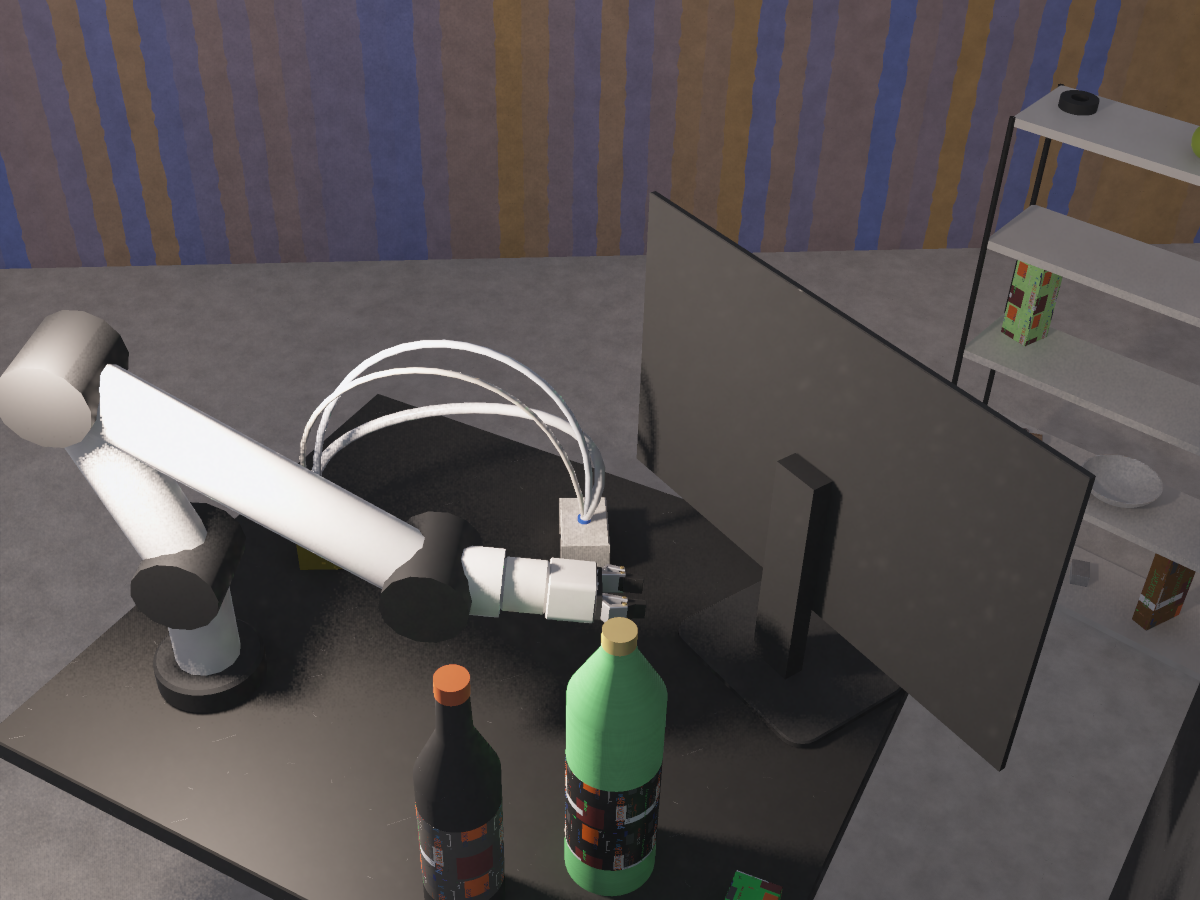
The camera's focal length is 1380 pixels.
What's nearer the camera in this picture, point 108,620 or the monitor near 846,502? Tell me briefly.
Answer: Of point 108,620 and the monitor near 846,502, the camera is closer to the monitor near 846,502.
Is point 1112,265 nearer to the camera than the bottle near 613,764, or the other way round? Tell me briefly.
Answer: Of the bottle near 613,764 and point 1112,265, the shallower in depth is the bottle near 613,764.
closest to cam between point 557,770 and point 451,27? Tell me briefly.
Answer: In the comparison between point 557,770 and point 451,27, the closer to the camera is point 557,770.
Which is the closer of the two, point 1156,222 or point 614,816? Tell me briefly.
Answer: From the camera's viewpoint, the closer of point 1156,222 and point 614,816 is point 614,816.
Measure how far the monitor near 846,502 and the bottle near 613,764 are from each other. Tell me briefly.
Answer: The monitor near 846,502 and the bottle near 613,764 are 0.36 m apart.
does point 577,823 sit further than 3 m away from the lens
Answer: no
